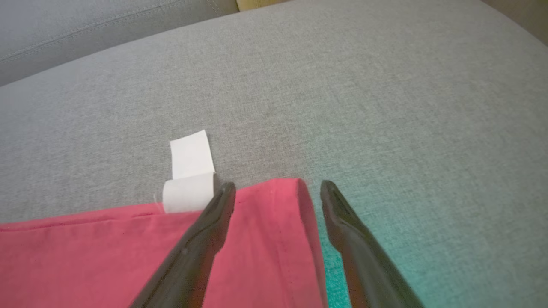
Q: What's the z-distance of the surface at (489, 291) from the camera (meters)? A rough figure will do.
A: Approximately 0.10 m
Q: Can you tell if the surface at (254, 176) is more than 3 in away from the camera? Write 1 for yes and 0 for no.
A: 1
